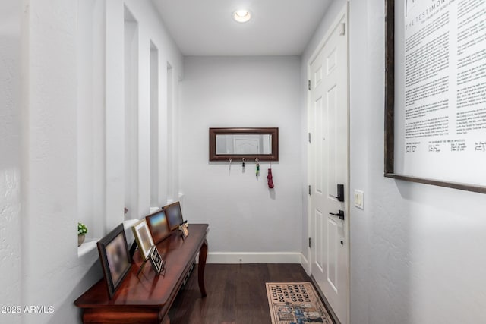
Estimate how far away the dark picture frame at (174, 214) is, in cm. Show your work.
Opposite edges: (170, 203), (178, 227)
Real span ≈ 21.5 cm
Apparent span = √((178 − 170)² + (227 − 203)²) = 25 px
Focal length ≈ 270 px
Distance from the camera = focal length × real span ÷ apparent span = 270 × 21.5 ÷ 25 = 232.2 cm
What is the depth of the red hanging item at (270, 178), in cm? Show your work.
Opposite edges: (268, 168), (271, 189)
Real span ≈ 25.0 cm
Apparent span = √((271 − 268)² + (189 − 168)²) = 21 px
Distance from the camera = focal length × real span ÷ apparent span = 270 × 25.0 ÷ 21 = 321.4 cm
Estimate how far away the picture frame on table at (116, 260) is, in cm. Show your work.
Opposite edges: (122, 223), (110, 298)
Real span ≈ 36.7 cm
Apparent span = √((122 − 110)² + (298 − 223)²) = 76 px
Distance from the camera = focal length × real span ÷ apparent span = 270 × 36.7 ÷ 76 = 130.4 cm
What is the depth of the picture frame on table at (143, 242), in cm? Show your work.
Opposite edges: (136, 223), (148, 258)
Real span ≈ 22.6 cm
Apparent span = √((148 − 136)² + (258 − 223)²) = 37 px
Distance from the camera = focal length × real span ÷ apparent span = 270 × 22.6 ÷ 37 = 164.9 cm
